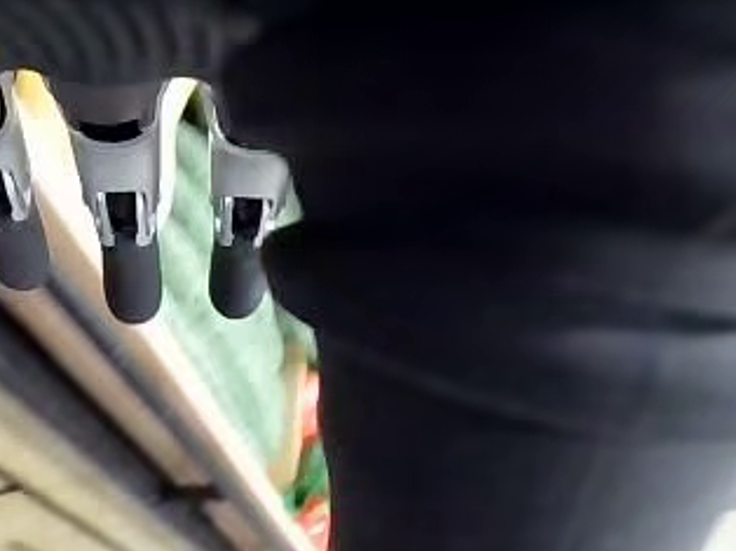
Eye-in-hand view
Seen from the camera, the point at (x=144, y=104) lies at a depth of 14.2 cm.
Along the camera's viewing axis, the point at (x=418, y=514) is 7.2 cm out.
Along the camera's viewing axis, the point at (x=502, y=549) is 6.9 cm out.
The point at (x=580, y=521) sits 6.7 cm from the camera.
The range from the camera to the point at (x=326, y=456) is 8.3 cm.
In this image, the depth of the point at (x=350, y=381) is roughly 7.2 cm.
